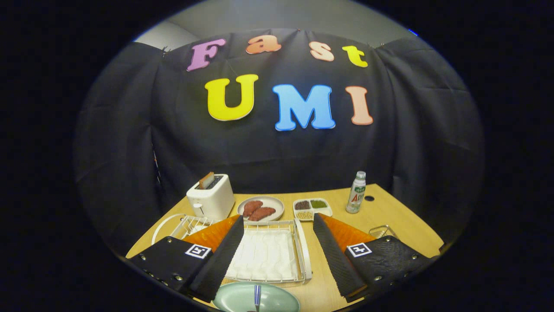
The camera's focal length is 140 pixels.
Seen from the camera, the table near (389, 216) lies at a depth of 0.40 m.
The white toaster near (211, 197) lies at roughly 0.43 m from the camera.
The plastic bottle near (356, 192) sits 0.47 m from the camera.
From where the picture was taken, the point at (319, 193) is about 0.70 m away.
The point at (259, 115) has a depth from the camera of 0.75 m.
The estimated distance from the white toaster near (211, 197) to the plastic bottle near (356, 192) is 0.52 m.
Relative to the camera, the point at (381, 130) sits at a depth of 0.80 m.
